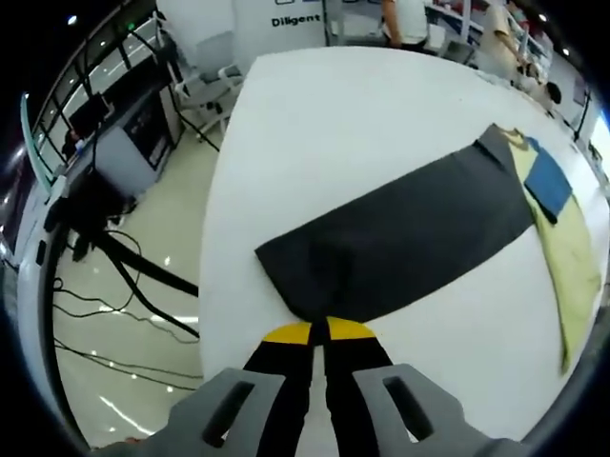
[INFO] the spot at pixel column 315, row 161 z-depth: 21 centimetres
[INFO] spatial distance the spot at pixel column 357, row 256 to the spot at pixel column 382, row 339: 6 centimetres
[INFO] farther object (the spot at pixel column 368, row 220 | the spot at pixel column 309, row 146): the spot at pixel column 309, row 146
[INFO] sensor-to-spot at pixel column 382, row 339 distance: 12 centimetres
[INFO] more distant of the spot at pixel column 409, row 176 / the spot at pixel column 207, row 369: the spot at pixel column 409, row 176
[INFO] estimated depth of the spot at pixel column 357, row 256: 14 centimetres
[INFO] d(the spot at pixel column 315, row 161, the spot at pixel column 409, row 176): 10 centimetres
